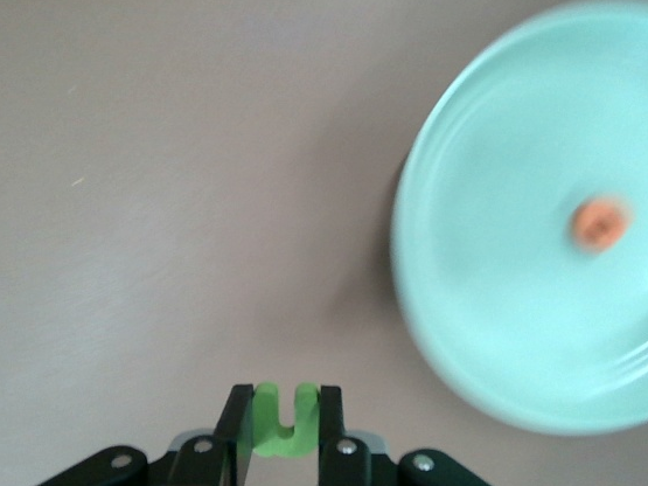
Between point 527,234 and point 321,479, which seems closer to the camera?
point 321,479

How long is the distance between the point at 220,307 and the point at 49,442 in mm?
118

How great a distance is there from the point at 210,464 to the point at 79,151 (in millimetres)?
174

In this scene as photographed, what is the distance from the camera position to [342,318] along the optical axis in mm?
236

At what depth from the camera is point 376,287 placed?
0.23 m

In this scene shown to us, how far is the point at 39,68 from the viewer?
0.21 meters

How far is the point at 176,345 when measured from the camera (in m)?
0.23

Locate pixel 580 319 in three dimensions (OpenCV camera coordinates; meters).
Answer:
(0.134, 0.040, 0.236)

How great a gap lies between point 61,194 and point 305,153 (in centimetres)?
12.2

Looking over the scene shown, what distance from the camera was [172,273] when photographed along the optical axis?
228mm

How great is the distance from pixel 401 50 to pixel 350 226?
0.293 feet

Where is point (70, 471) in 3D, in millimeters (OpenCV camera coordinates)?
(-60, 54, 105)

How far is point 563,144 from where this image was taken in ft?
0.73

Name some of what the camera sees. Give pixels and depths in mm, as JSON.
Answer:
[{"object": "green plate", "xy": [502, 261], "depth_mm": 229}]

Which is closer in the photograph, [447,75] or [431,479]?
[431,479]

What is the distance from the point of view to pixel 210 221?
226mm

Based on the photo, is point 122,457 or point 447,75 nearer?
point 122,457

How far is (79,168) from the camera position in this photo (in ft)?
0.72
